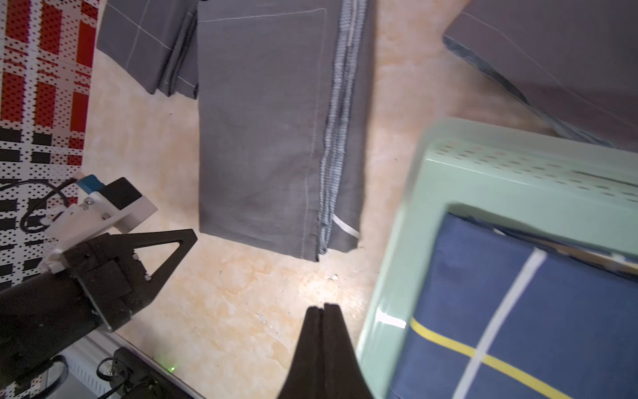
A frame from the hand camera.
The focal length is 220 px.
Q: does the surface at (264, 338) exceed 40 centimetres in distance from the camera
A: no
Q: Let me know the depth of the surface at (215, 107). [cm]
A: About 28.9 centimetres.
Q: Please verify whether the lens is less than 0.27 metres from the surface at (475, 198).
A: yes
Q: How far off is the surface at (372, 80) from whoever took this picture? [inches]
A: Maybe 9.2 inches.
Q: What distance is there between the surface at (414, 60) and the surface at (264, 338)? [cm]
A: Estimated: 35.2 centimetres.
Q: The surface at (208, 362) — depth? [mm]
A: 328 millimetres from the camera.
